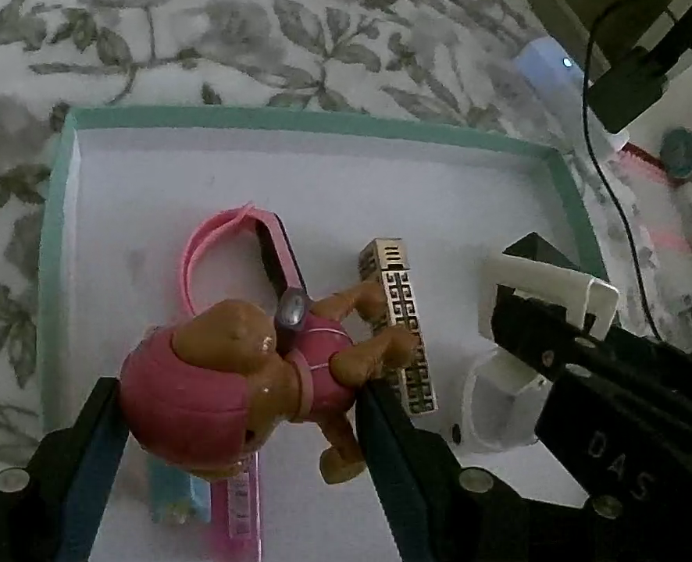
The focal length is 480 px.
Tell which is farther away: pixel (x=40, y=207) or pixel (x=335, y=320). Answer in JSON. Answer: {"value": "pixel (x=40, y=207)"}
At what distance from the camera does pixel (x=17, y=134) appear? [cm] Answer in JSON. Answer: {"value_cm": 18.9}
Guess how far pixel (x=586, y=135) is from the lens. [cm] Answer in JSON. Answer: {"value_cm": 33.3}
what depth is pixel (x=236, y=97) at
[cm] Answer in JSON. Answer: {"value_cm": 24.1}
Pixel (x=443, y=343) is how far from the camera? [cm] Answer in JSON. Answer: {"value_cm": 23.5}
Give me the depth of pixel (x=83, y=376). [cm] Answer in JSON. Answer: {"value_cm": 16.7}
